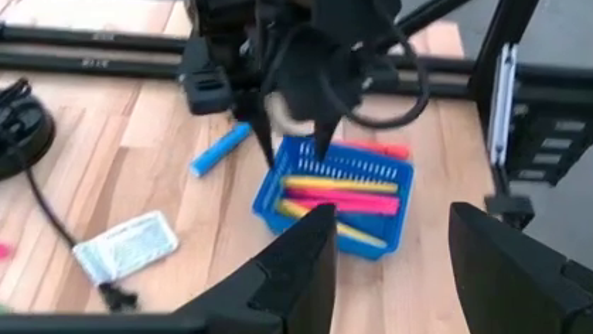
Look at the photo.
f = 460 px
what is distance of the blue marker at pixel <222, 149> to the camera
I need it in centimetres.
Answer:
57 cm.
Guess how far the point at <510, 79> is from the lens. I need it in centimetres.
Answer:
56 cm.
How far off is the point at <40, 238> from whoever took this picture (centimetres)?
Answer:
52 cm.
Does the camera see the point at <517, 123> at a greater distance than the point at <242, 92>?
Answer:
Yes.
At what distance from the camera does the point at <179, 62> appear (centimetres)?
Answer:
66 cm.
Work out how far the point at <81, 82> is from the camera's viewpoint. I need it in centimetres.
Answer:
66 cm.
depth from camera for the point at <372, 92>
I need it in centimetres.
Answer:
64 cm.
